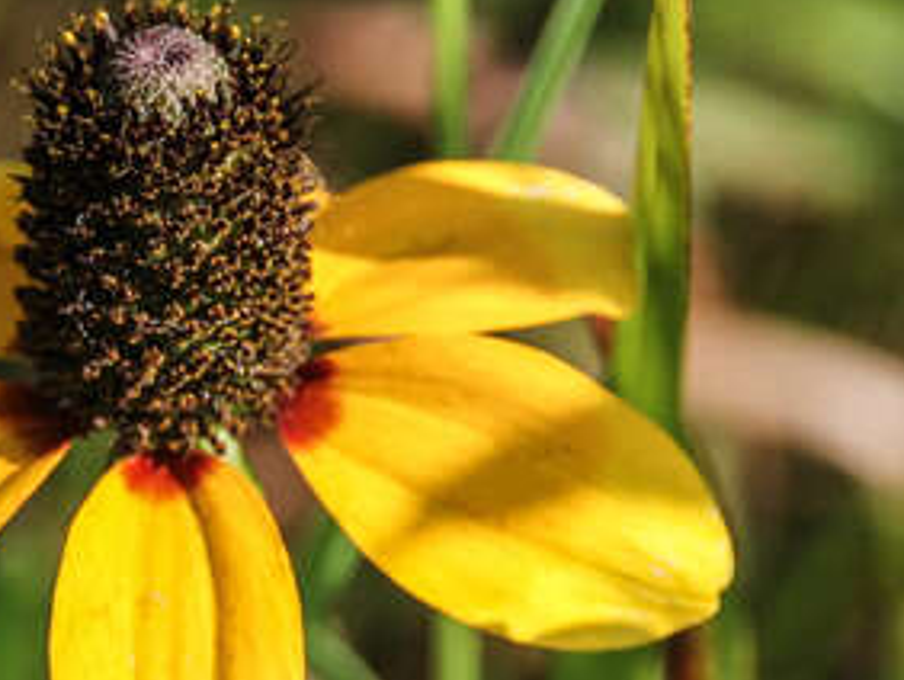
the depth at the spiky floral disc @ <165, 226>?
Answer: Around 126 millimetres
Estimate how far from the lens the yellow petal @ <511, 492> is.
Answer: Around 119 millimetres
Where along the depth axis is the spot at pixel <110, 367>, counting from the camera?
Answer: Around 127 millimetres
